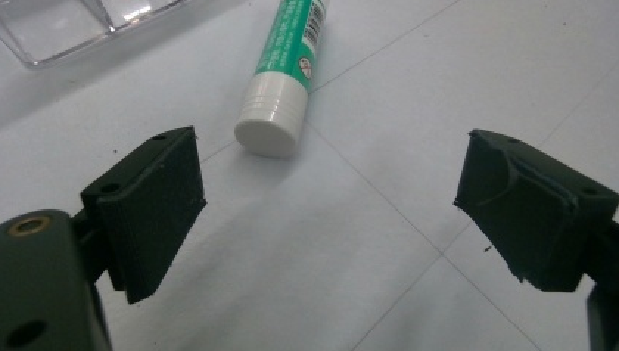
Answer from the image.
What's the distance from my viewpoint to the glue stick in cm? Write 'missing' for anything that's not in the picture.
Answer: 13.0cm
Could you estimate how far the surface at x=428, y=233 is from the camera in cm?
Answer: 12.8cm
what is distance of the surface at x=53, y=49 to the camera
Answer in cm.
Answer: 16.0cm
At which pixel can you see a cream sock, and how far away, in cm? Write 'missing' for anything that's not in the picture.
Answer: missing
